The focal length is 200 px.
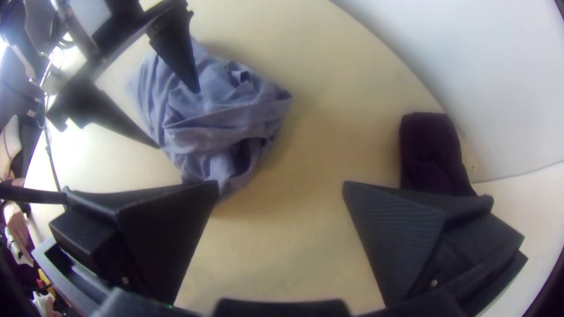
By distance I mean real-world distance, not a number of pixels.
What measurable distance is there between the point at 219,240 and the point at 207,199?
8.12 inches

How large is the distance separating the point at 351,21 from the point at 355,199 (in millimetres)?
403

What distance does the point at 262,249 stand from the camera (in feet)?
0.829

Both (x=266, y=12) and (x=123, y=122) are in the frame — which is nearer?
(x=123, y=122)

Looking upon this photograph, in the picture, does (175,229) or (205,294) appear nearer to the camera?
(175,229)

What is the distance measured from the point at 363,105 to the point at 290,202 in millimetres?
195

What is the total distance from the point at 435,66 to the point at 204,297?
2.451ft

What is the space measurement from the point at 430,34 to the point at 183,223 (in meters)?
0.611

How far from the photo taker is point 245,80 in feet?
0.824

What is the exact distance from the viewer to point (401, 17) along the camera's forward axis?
1.355 ft

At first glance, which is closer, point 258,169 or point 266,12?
point 258,169

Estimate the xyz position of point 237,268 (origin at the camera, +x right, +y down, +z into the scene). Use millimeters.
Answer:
(-66, 196, 242)

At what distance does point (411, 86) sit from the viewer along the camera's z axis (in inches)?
13.34

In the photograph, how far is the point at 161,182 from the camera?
26.2 centimetres

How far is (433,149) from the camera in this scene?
0.259m

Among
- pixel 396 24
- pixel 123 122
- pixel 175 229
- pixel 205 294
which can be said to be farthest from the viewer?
pixel 396 24

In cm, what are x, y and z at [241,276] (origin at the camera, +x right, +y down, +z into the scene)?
(-6.1, 20.9, 23.9)

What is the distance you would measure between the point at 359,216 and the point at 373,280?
0.286 meters

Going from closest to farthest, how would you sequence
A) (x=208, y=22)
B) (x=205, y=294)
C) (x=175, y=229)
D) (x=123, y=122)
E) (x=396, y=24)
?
(x=175, y=229) → (x=123, y=122) → (x=205, y=294) → (x=208, y=22) → (x=396, y=24)

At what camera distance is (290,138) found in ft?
0.965

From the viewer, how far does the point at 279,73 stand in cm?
31.8

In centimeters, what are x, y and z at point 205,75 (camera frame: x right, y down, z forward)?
(-10.6, -8.2, 25.6)

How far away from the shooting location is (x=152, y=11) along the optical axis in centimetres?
12.0
